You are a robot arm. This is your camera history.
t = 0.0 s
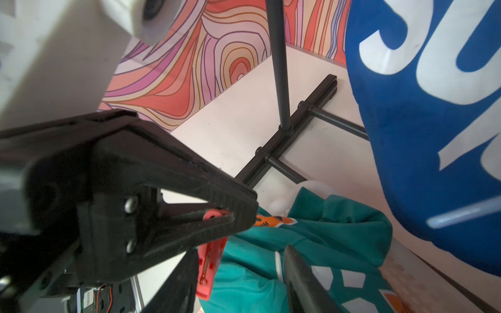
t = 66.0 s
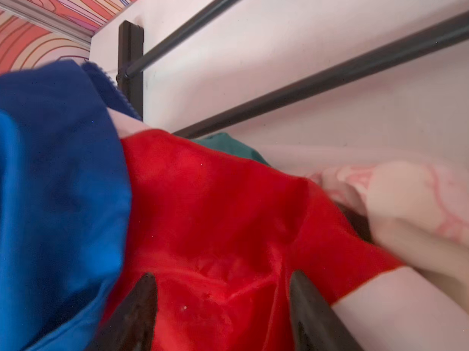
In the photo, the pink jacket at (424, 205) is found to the right of the gripper.
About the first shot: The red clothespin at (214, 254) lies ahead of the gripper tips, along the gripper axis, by 1 centimetre.
